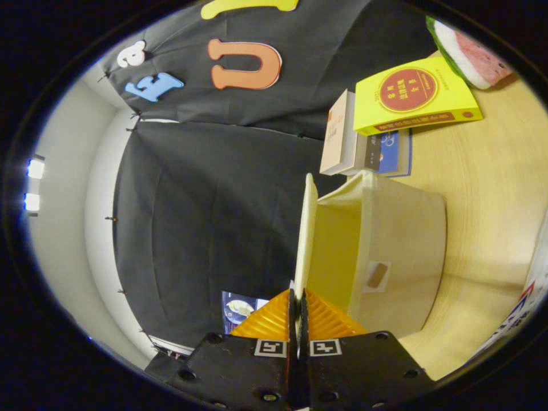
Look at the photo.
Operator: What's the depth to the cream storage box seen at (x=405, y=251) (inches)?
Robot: approx. 6.3 in
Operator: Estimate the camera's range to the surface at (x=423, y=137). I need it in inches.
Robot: approx. 9.7 in
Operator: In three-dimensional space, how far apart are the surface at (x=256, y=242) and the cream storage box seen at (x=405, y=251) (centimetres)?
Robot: approx. 83.7 cm
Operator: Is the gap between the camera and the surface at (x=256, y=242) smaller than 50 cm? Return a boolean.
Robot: false
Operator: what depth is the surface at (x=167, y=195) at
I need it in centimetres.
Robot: approx. 95.7 cm
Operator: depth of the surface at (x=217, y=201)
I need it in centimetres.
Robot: approx. 93.9 cm
